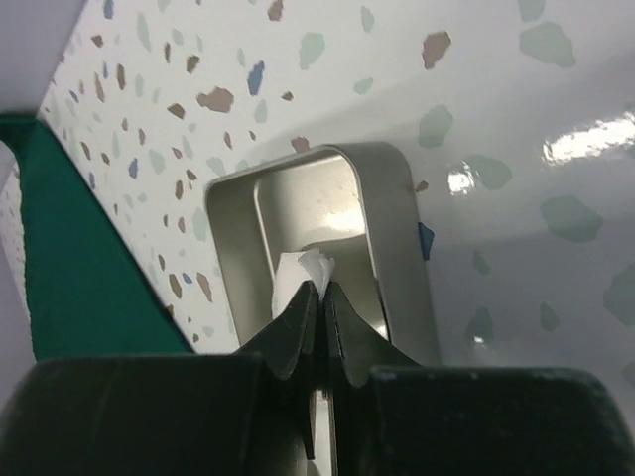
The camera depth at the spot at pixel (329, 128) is 15.5cm.
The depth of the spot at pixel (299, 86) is 16.0cm.
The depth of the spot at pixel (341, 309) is 11.1cm.
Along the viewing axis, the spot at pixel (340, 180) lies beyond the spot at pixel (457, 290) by 2.1cm.
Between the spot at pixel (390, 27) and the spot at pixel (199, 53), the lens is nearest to the spot at pixel (390, 27).
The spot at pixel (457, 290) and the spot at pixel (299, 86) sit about 10.2cm from each other.
